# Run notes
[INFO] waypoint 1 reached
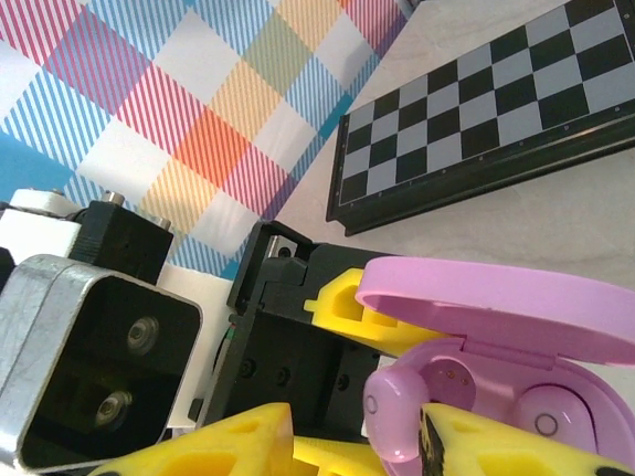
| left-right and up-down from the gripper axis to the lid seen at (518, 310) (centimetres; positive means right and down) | [2, -4] |
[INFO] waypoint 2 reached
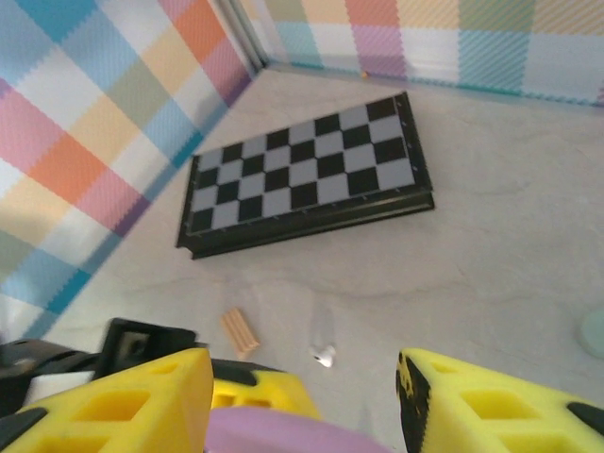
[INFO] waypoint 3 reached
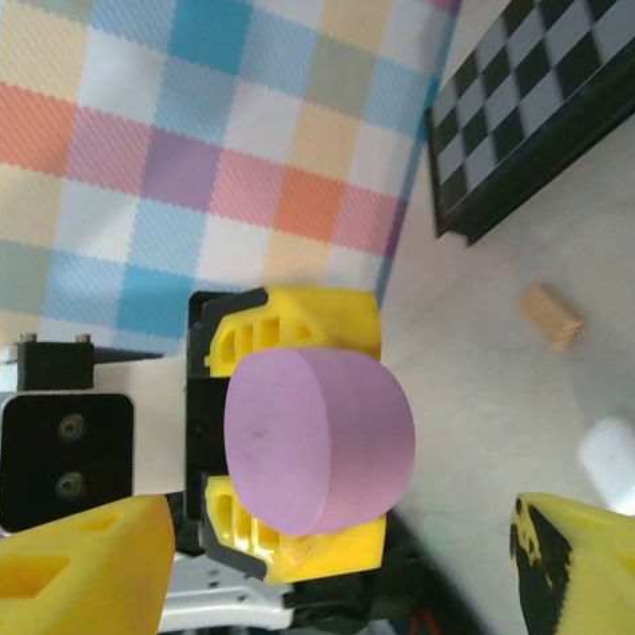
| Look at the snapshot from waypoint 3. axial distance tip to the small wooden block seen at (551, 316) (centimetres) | 31 |
